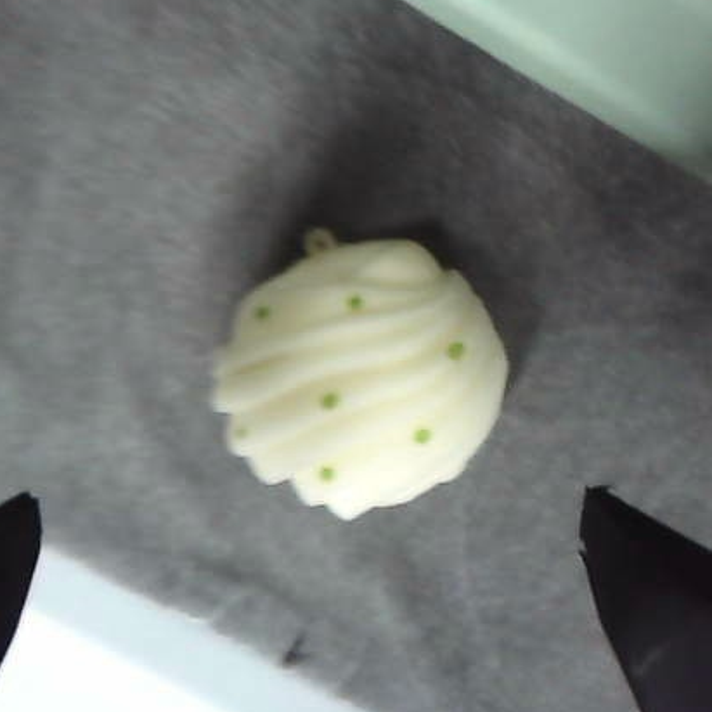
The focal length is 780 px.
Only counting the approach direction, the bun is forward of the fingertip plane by 3 cm.
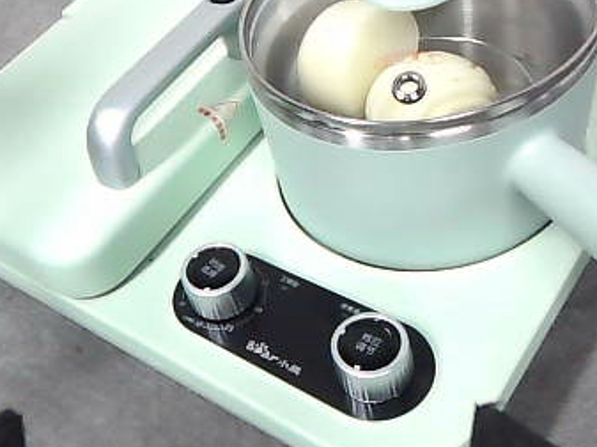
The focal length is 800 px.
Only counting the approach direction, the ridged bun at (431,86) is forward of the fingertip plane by 25 cm.
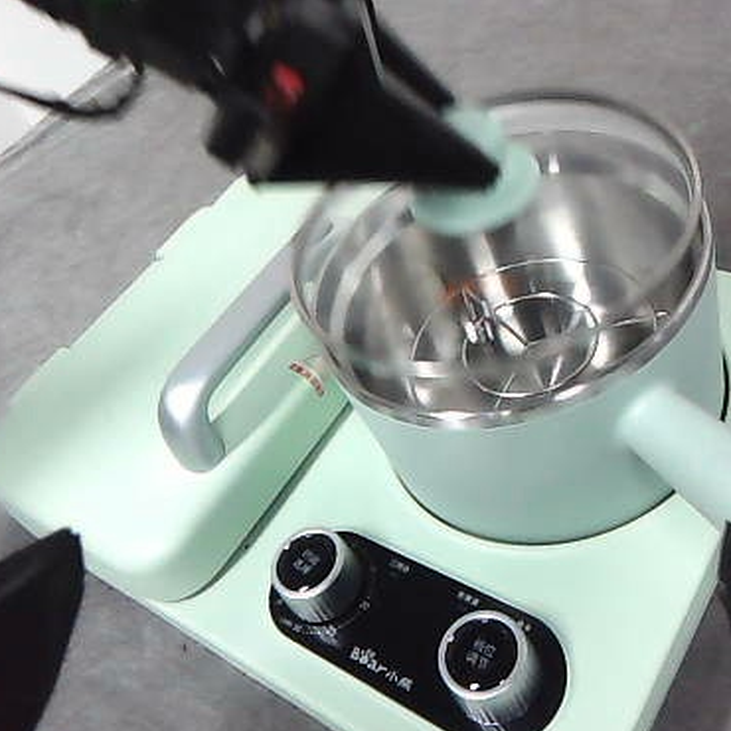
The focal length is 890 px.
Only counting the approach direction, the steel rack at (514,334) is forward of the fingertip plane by 22 cm.
